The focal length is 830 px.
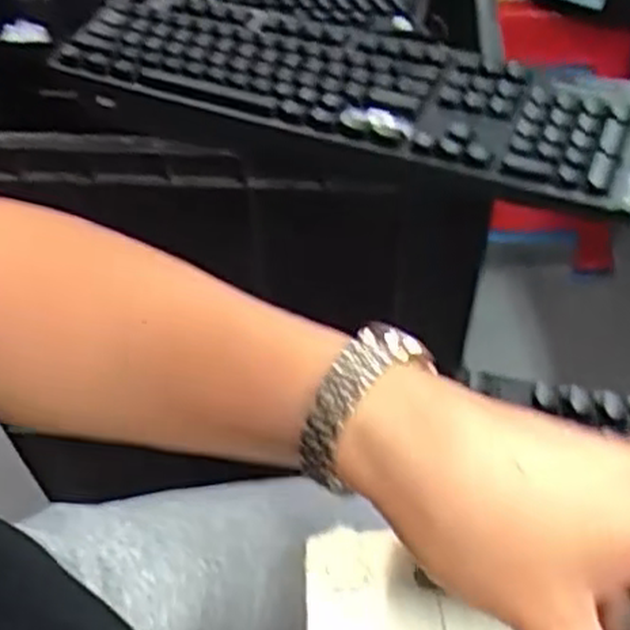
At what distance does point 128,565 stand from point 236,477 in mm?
152

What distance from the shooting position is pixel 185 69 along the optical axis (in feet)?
2.11

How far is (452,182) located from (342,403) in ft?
1.14

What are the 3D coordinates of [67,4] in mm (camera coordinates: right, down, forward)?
(-249, -312, 865)

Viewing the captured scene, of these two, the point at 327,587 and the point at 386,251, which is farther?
the point at 386,251

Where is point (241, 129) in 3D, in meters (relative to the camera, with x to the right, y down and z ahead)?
(-0.054, -0.136, 0.622)

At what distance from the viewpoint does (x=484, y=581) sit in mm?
247

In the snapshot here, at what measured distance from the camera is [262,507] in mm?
602

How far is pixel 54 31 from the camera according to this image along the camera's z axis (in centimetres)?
87.6

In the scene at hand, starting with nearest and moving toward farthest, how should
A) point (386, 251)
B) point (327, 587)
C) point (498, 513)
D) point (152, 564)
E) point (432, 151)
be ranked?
point (498, 513) < point (327, 587) < point (152, 564) < point (432, 151) < point (386, 251)

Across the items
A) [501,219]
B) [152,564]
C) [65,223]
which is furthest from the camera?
[501,219]

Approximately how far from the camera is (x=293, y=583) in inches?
21.88

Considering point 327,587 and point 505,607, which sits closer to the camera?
point 505,607

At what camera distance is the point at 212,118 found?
2.050 feet

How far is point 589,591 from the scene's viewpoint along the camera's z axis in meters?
0.24

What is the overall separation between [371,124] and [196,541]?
0.32m

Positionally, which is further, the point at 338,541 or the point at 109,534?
the point at 109,534

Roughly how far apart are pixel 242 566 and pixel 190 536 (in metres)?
0.04

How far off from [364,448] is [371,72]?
44.2 cm

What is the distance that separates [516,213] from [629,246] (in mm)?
527

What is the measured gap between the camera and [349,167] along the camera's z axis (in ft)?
2.05

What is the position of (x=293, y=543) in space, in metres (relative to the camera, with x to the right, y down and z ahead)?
(-0.015, 0.159, 0.569)

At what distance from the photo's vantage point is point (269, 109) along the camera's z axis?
0.61 meters
